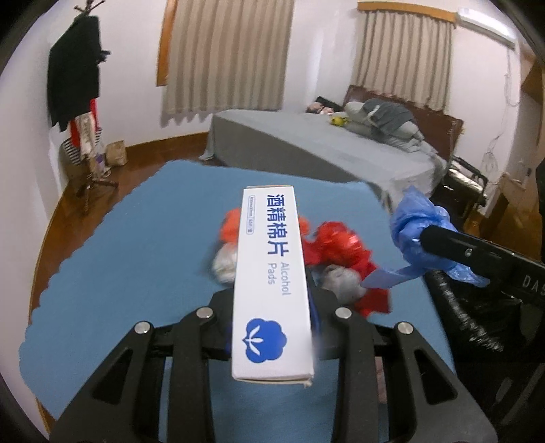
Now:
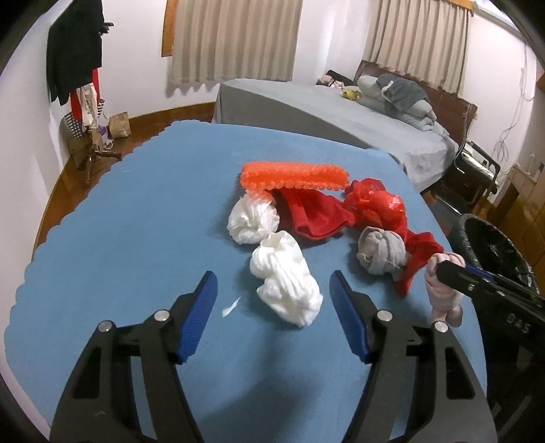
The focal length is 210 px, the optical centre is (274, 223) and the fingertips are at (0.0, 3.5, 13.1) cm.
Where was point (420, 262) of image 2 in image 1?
[373, 294]
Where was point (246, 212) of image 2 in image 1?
[228, 258]
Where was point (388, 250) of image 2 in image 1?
[344, 286]
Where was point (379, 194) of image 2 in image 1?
[339, 235]
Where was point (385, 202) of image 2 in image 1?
[343, 242]
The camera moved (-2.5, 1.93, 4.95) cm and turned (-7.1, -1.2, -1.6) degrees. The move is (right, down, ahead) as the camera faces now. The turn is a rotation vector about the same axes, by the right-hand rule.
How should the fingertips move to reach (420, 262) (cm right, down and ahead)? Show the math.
In image 1: (373, 294)
Lens distortion: too large to triangulate
Estimated depth ≈ 16.0 cm
Right of the camera ≈ 13.9 cm
Down from the camera ≈ 3.7 cm
Offset = (right, down, depth) − fingertips = (13.9, 3.7, 16.0) − (0.0, 3.5, 13.1) = (13.9, 0.2, 2.9) cm
Would the fingertips close on that exact spot? no
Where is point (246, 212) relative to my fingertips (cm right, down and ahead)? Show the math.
In image 1: (228, 258)
Lens distortion: too large to triangulate
Estimated depth ≈ 18.6 cm
Right of the camera = (x − centre x) × depth ÷ focal length = (246 − 274) × 18.6 ÷ 210 = -2.5 cm
Down from the camera = (y − centre y) × depth ÷ focal length = (212 − 223) × 18.6 ÷ 210 = -1.0 cm
Offset = (right, down, depth) − fingertips = (-2.5, -1.0, 18.6) − (0.0, 3.5, 13.1) = (-2.5, -4.5, 5.5) cm
Would the fingertips close on that exact spot? no
